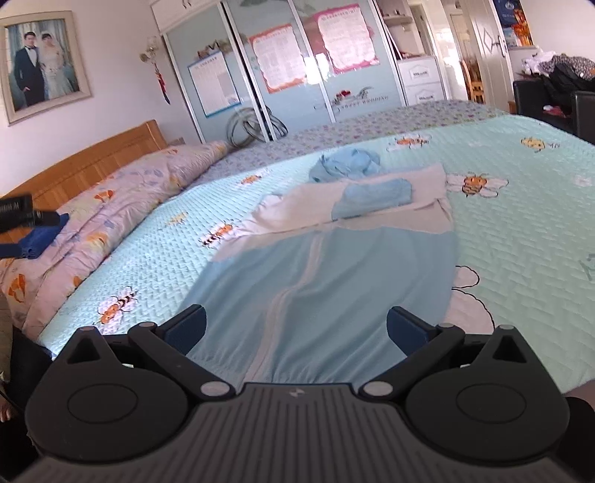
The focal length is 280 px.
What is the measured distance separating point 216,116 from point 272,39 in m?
0.99

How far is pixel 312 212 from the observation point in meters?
0.56

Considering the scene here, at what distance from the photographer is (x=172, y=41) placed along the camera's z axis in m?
2.13

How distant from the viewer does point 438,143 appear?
0.73 meters

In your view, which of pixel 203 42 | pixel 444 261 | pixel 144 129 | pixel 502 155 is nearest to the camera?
pixel 444 261

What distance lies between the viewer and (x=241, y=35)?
2090 mm

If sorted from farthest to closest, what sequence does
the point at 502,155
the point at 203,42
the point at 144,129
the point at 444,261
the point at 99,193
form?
the point at 203,42
the point at 144,129
the point at 99,193
the point at 502,155
the point at 444,261

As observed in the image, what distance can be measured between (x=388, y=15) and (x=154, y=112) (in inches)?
94.73

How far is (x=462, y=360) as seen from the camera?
76 mm

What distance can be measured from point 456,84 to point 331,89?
277.3 centimetres

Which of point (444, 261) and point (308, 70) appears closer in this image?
point (444, 261)

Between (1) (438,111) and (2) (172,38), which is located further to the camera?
(2) (172,38)

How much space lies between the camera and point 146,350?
69 millimetres

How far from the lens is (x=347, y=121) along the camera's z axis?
157.3cm

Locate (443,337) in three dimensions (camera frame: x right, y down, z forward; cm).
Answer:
(4.7, 3.1, 7.8)

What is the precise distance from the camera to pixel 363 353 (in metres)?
0.26

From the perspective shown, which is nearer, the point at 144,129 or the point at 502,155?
the point at 502,155

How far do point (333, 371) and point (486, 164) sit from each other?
57.5cm

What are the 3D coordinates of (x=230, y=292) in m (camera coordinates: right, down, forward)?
(-0.109, 0.079, 0.420)

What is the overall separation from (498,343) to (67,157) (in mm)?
2059

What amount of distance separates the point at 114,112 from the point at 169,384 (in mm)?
2363

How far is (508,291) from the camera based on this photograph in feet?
0.80

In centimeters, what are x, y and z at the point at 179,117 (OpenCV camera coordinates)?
(-121.2, -126.5, 241.4)
